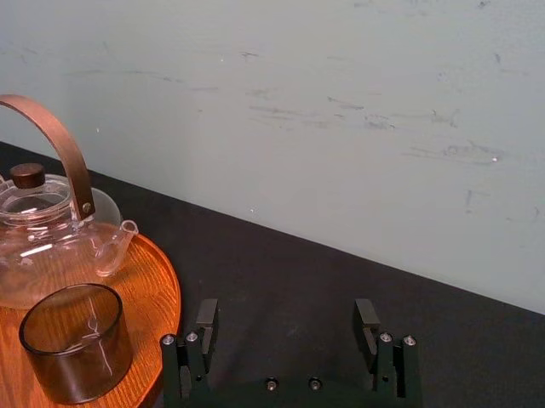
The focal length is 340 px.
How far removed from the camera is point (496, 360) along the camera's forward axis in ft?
1.018

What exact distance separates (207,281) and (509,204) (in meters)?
0.330

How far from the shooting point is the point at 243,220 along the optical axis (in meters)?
0.494

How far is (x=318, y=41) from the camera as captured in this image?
352mm

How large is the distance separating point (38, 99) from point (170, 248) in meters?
0.407

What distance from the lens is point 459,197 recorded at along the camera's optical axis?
35.9 centimetres

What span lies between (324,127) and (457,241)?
201mm

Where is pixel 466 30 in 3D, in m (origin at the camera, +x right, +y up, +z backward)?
(0.171, 0.160, -0.296)

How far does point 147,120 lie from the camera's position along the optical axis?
19.56 inches

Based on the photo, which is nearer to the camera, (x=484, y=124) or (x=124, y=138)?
(x=484, y=124)

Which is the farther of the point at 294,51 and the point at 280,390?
the point at 294,51

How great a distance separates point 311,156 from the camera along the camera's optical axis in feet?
1.350

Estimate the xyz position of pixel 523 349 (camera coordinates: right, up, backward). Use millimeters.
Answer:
(242, -137, -323)

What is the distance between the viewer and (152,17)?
42.3 cm

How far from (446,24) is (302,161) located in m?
0.200

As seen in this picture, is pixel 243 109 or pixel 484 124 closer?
pixel 484 124

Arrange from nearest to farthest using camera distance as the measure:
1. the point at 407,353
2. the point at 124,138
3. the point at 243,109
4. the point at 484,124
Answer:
the point at 407,353 < the point at 484,124 < the point at 243,109 < the point at 124,138

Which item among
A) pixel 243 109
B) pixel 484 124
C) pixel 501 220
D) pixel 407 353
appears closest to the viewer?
pixel 407 353

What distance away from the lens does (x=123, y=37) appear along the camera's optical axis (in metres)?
0.454

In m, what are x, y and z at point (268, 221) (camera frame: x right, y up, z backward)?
(-0.008, -0.017, -0.479)

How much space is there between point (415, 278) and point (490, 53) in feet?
0.820

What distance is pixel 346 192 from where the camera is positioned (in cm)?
41.2

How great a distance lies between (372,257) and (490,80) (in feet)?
0.770
